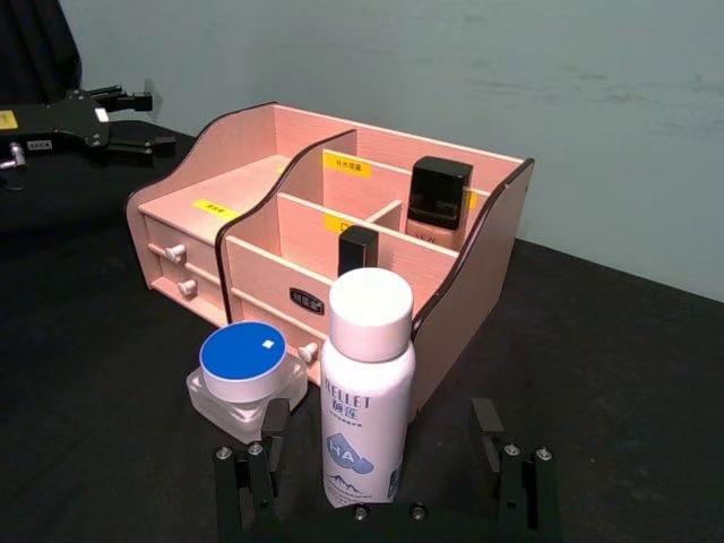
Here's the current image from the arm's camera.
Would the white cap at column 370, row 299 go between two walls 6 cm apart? Yes.
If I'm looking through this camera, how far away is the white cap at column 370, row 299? 181 mm.
